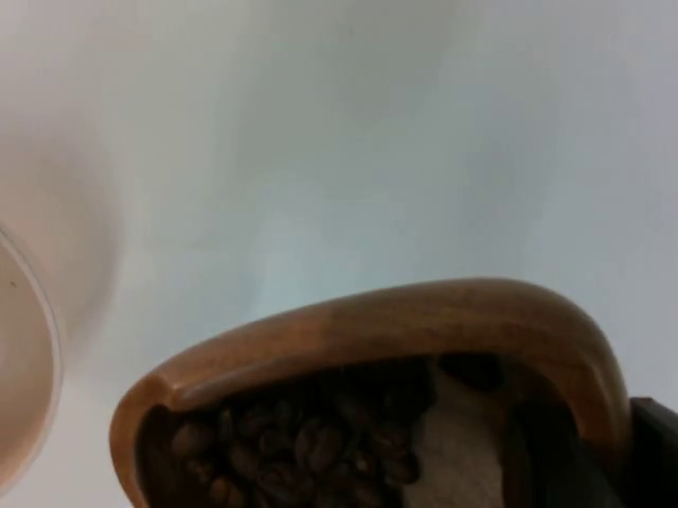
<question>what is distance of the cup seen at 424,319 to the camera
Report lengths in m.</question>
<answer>0.104 m</answer>
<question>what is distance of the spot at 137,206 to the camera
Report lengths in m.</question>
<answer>0.327 m</answer>
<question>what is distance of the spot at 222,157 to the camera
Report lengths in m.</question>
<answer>0.326 m</answer>
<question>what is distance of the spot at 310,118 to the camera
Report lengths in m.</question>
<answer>0.324 m</answer>
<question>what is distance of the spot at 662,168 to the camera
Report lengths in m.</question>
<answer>0.330 m</answer>
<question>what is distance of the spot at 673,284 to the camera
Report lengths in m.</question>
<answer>0.336 m</answer>
